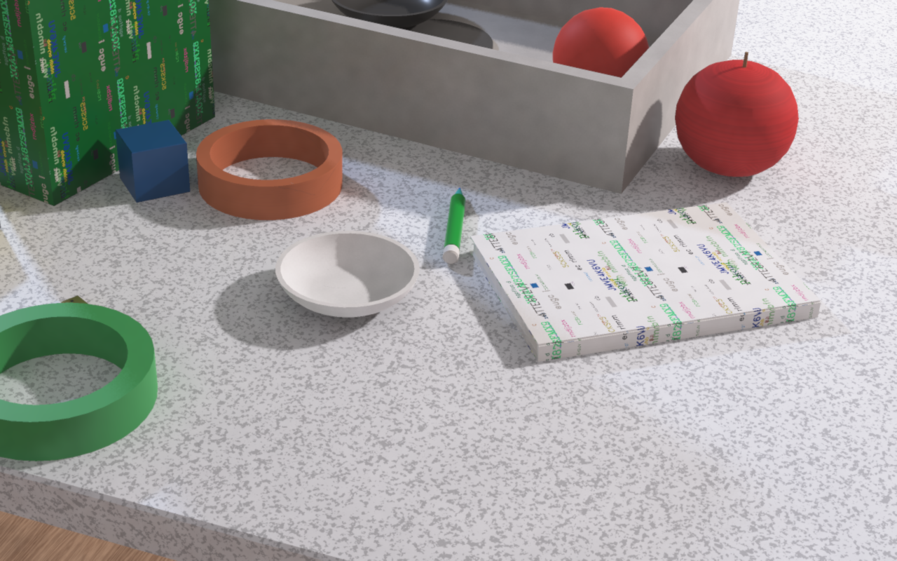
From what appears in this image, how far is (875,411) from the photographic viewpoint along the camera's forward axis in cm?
74.4

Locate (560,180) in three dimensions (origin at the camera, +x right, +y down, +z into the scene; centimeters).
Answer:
(7.4, -6.6, 94.5)

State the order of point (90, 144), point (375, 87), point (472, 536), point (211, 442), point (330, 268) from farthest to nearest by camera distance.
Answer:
point (375, 87) > point (90, 144) > point (330, 268) > point (211, 442) > point (472, 536)

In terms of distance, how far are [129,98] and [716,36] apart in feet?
1.436

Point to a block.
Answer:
(153, 160)

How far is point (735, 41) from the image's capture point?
1155 millimetres

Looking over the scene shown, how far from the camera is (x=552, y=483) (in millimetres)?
687

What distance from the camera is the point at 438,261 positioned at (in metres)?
0.854

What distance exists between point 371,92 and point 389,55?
0.110 feet

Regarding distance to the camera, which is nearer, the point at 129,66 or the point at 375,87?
the point at 129,66

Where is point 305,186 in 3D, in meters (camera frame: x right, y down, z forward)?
(-0.089, -0.059, 0.884)

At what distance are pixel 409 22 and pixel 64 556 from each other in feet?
3.739

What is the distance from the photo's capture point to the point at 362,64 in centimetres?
97.3

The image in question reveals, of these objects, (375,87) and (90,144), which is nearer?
(90,144)

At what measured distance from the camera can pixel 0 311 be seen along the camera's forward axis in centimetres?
79.3

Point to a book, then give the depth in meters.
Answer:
(639, 280), 0.823 meters

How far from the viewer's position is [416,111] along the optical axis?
0.972 metres

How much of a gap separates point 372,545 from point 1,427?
18.8cm

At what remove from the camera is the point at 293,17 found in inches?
38.57
